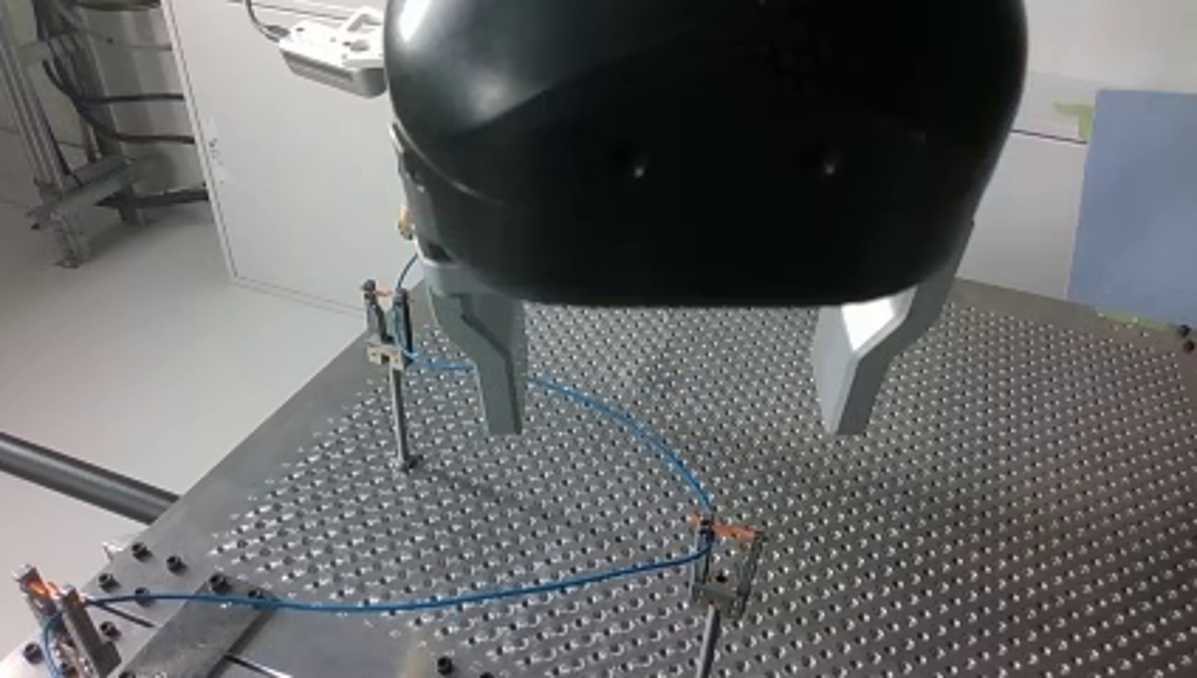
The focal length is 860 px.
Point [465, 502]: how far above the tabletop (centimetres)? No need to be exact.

It's 0 cm up.

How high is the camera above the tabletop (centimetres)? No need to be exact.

It's 49 cm up.

